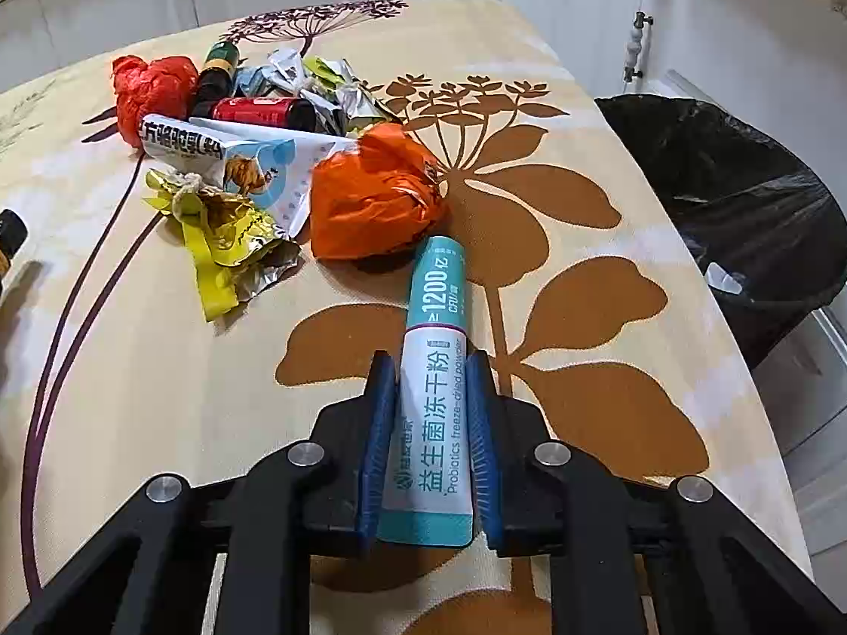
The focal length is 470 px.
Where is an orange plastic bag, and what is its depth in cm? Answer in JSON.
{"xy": [377, 198], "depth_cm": 13.8}
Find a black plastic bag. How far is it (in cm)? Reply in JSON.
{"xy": [750, 209], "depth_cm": 37.6}
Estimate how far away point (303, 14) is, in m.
0.38
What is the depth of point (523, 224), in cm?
17.4
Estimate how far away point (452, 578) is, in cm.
9.0
